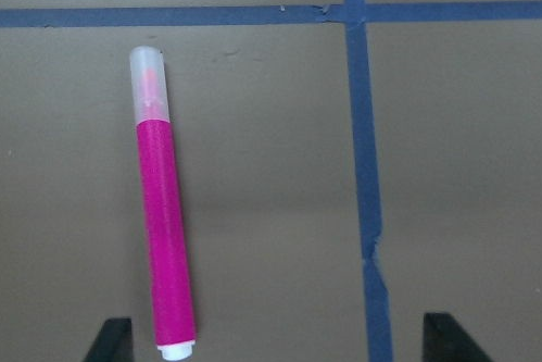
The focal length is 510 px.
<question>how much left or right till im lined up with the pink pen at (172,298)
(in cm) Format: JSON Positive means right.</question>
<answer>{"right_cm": -3.8}</answer>
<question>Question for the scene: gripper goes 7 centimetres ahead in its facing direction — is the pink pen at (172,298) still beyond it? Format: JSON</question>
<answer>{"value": false}</answer>
